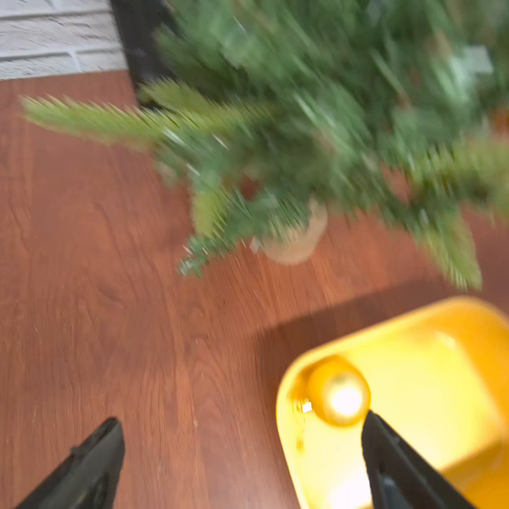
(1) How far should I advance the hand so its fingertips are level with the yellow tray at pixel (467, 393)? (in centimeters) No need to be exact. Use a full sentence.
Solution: The forward distance from the fingertips along the gripper's pointing direction to the yellow tray at pixel (467, 393) is 15 centimeters.
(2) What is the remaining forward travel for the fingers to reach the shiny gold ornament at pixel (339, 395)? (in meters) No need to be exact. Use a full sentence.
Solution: Counting only the direction the gripper points, the shiny gold ornament at pixel (339, 395) is ahead of the jaw tips by 0.11 meters.
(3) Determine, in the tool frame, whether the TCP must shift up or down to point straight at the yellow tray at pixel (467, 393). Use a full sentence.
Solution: To aim directly at the yellow tray at pixel (467, 393), the end effector must shift, in its own frame, down.
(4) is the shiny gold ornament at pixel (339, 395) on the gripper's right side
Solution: yep
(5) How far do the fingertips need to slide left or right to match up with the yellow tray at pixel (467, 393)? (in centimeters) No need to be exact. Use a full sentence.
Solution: The sideways correction needed to align the end effector with the yellow tray at pixel (467, 393) is 23 centimeters to the right.
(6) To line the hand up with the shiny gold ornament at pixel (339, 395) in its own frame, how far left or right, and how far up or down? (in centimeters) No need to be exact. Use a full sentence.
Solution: Aligning the claw with the shiny gold ornament at pixel (339, 395) in the gripper frame takes 8 centimeters to the right and 12 centimeters down.
